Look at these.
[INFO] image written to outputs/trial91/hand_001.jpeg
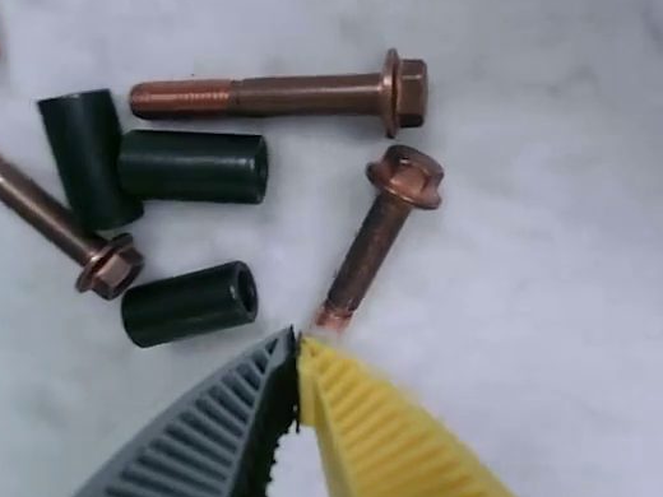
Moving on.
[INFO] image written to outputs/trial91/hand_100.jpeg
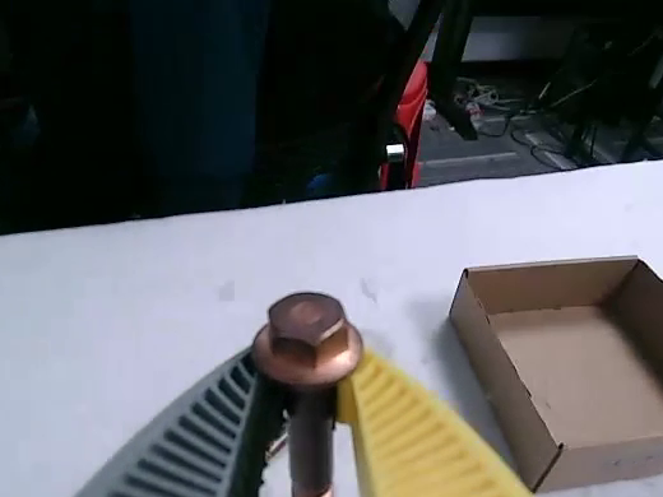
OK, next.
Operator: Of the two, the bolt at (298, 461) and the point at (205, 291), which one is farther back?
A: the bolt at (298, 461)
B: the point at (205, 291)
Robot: B
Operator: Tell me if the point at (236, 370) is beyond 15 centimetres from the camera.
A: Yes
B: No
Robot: B
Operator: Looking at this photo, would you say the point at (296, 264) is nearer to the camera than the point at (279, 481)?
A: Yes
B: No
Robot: B
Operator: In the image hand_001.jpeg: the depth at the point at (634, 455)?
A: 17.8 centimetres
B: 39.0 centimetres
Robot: A
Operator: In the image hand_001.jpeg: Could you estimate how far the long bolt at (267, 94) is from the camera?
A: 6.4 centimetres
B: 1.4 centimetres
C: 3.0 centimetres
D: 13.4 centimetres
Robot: D
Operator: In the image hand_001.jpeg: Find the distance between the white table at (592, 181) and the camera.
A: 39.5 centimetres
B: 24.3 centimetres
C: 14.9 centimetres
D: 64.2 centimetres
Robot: C
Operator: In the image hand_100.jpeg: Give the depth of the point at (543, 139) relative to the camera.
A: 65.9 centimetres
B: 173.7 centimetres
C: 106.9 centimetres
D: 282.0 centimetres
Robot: B
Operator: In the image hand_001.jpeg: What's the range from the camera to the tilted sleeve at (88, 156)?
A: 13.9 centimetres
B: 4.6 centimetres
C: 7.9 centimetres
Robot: A
